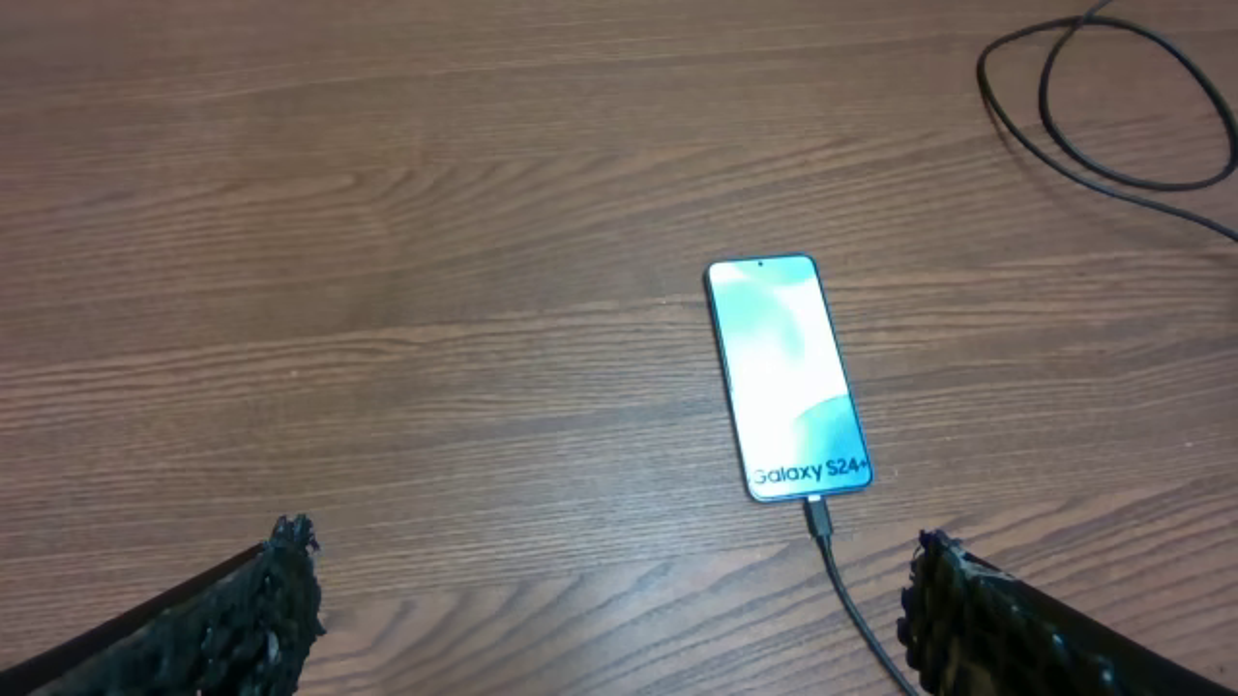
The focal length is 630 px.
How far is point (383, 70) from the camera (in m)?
0.476
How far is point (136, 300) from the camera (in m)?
0.390
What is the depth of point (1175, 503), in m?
0.380
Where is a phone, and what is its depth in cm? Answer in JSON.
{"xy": [805, 461], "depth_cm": 36.8}
